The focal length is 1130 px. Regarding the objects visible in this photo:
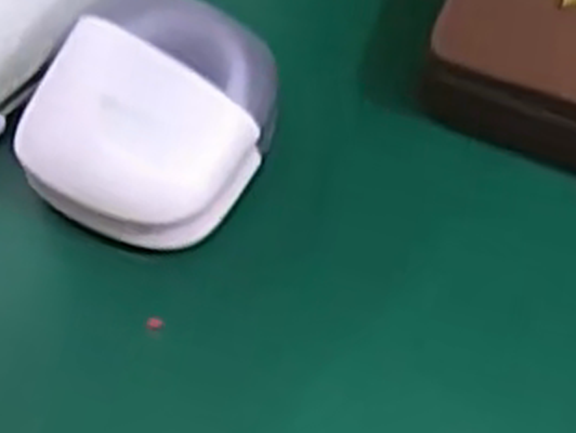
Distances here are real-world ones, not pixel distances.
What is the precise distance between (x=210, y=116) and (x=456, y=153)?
0.067 metres

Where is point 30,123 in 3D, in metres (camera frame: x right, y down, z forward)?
(-0.062, -0.022, 0.266)

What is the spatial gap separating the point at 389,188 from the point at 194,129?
5.6 centimetres

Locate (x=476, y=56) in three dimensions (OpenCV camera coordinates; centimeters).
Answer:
(4.4, -3.8, 27.3)

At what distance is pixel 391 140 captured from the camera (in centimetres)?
29.6

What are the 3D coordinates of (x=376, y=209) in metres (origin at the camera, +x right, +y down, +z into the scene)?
(0.022, -0.002, 0.288)

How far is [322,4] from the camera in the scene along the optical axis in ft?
1.036

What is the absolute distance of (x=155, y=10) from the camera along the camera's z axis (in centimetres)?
28.1

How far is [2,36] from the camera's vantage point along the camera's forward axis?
0.886 ft

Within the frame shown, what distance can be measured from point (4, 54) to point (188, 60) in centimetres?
4.7

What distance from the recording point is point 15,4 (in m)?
0.267

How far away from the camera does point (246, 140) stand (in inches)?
10.52

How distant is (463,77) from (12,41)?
0.110 metres

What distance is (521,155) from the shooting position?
29.2 centimetres

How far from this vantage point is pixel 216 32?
282mm

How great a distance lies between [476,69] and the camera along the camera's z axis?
27.3cm
